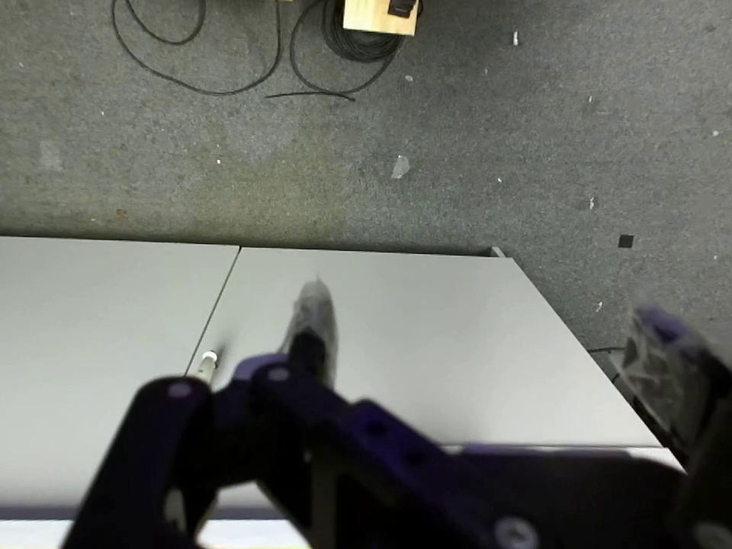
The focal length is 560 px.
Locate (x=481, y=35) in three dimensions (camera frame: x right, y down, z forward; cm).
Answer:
(23.7, -49.0, 114.8)

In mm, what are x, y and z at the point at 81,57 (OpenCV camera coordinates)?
(-583, -446, 1148)

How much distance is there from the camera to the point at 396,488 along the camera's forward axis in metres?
0.08

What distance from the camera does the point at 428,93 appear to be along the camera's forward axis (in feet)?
3.89

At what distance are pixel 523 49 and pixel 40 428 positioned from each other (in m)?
1.09

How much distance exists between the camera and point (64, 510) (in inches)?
22.49

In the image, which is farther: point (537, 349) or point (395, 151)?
point (395, 151)

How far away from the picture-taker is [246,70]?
1.16 metres

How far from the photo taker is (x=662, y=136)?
1.25m

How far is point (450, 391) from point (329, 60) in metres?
0.74

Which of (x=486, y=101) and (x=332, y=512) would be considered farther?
(x=486, y=101)

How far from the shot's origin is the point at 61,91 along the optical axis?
3.838 ft

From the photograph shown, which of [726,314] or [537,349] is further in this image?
[726,314]

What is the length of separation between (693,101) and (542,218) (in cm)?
40.1

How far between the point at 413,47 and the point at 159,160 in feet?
1.96

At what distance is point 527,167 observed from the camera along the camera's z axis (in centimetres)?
125.9

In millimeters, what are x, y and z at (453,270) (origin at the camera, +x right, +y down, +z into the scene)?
(174, -8, 1116)

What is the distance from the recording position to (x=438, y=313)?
954 mm

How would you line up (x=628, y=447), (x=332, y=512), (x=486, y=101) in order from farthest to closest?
(x=486, y=101)
(x=628, y=447)
(x=332, y=512)

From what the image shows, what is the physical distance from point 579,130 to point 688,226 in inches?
15.04

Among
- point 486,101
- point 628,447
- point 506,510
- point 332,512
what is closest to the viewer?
point 506,510

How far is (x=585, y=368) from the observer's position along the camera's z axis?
32.29 inches

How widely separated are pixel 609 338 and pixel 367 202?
28.73 inches
